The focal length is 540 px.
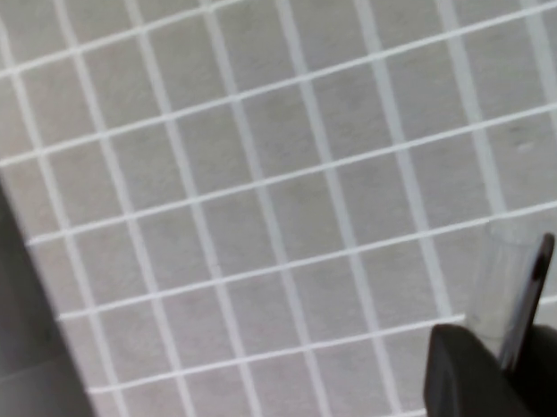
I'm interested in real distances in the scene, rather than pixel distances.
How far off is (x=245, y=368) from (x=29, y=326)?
0.261 m

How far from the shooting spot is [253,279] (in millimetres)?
292

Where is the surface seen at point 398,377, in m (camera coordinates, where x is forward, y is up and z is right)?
(0.290, -0.091, 0.064)

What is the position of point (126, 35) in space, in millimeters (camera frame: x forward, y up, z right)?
(283, 89, -78)

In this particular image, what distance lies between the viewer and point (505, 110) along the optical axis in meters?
0.267

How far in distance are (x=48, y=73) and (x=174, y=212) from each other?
0.321 ft

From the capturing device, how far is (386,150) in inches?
10.86

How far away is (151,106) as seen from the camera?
0.940ft

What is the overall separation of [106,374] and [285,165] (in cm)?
15.8

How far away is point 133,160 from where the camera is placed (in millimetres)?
292

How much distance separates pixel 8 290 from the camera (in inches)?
17.99

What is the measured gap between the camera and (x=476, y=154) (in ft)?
0.891

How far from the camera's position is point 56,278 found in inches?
12.04

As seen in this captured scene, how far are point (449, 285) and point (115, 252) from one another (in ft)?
0.589

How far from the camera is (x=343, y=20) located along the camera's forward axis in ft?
0.887

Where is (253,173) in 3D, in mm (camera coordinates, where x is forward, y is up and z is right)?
(285, 18, -13)

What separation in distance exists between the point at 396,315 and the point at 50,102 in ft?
0.708

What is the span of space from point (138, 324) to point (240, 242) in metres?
0.076
